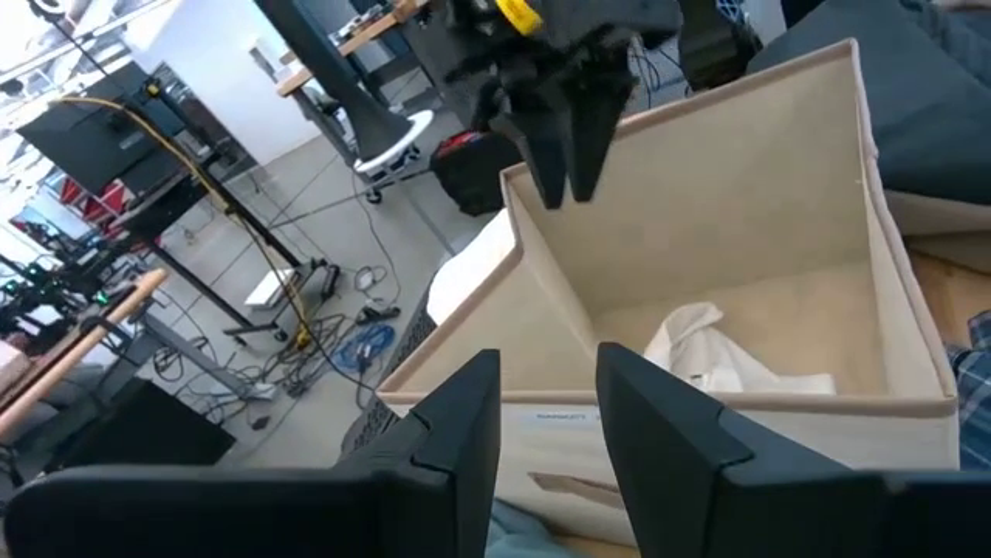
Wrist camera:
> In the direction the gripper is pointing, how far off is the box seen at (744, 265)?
around 0.364 metres
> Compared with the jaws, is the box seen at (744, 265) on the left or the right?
right
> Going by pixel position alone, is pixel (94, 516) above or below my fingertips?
below
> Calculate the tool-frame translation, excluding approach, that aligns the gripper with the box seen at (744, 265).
0.225 metres right; 0.093 metres down
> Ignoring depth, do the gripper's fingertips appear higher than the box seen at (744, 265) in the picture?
no
